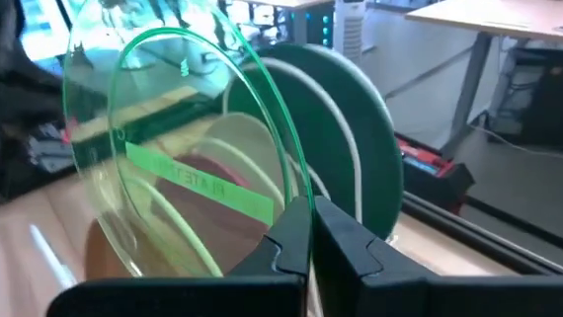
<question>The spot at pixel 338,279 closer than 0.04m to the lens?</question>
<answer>no</answer>
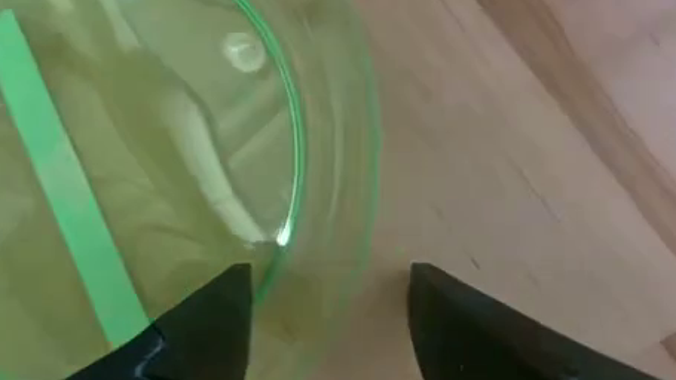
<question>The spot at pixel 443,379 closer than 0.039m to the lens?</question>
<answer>no</answer>
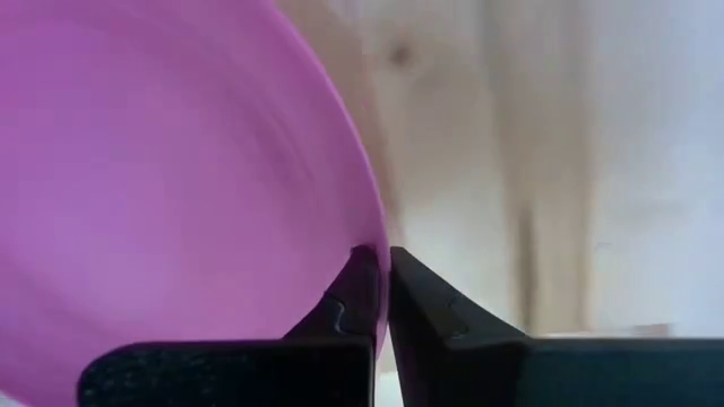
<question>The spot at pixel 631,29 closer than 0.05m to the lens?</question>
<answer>no</answer>
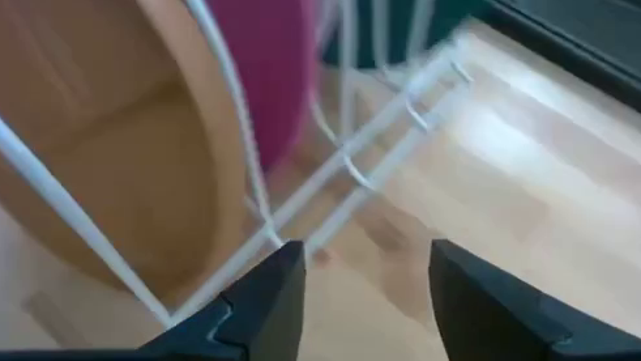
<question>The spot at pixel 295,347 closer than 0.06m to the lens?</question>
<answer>no</answer>
